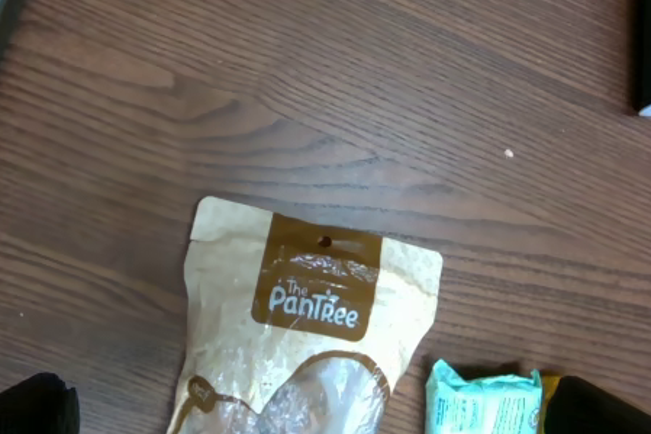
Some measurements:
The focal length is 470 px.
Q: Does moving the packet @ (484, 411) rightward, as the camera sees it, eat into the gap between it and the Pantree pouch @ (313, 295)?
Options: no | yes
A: no
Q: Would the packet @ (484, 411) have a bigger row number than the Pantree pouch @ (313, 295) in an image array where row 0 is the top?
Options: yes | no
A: yes
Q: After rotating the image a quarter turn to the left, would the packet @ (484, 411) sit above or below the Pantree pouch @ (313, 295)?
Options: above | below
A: above
